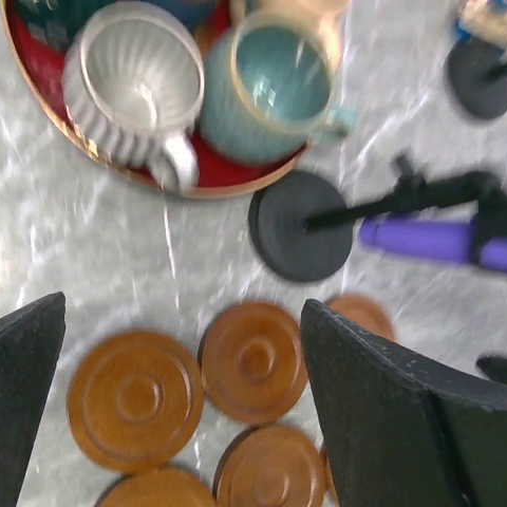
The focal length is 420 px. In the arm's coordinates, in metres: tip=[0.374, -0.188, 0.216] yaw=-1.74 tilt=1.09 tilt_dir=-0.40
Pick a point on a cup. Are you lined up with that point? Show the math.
Cup: pixel (132, 73)
Going straight down, the gripper lands at: (94, 313)
Error right in the picture ≈ 0.015 m
Error up in the picture ≈ 0.192 m
Picture right, in the arm's axes = (cos(yaw), sin(yaw)) = (cos(-1.74), sin(-1.74)) = (-0.168, -0.986)
Picture up, in the arm's axes = (-sin(yaw), cos(yaw)) = (0.986, -0.168)
Move = error right * picture right + error up * picture up = 0.015 * (-0.168, -0.986) + 0.192 * (0.986, -0.168) = (0.187, -0.047) m
Target = tip + move = (0.374, -0.188) + (0.187, -0.047) = (0.561, -0.235) m
Length of the move = sqrt(0.187^2 + (-0.047)^2) = 0.193 m
Lined up (within 0.02 m)? 0.193 >= 0.02, so no
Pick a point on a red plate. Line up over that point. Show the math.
Red plate: pixel (224, 179)
Going straight down, the gripper lands at: (94, 313)
Error right in the picture ≈ 0.105 m
Error up in the picture ≈ 0.120 m
Picture right, in the arm's axes = (cos(yaw), sin(yaw)) = (cos(-1.74), sin(-1.74)) = (-0.168, -0.986)
Picture up, in the arm's axes = (-sin(yaw), cos(yaw)) = (0.986, -0.168)
Move = error right * picture right + error up * picture up = 0.105 * (-0.168, -0.986) + 0.120 * (0.986, -0.168) = (0.101, -0.124) m
Target = tip + move = (0.374, -0.188) + (0.101, -0.124) = (0.475, -0.312) m
Length of the move = sqrt(0.101^2 + (-0.124)^2) = 0.160 m
Lined up to begin with (within 0.02 m)? 0.160 >= 0.02, so no
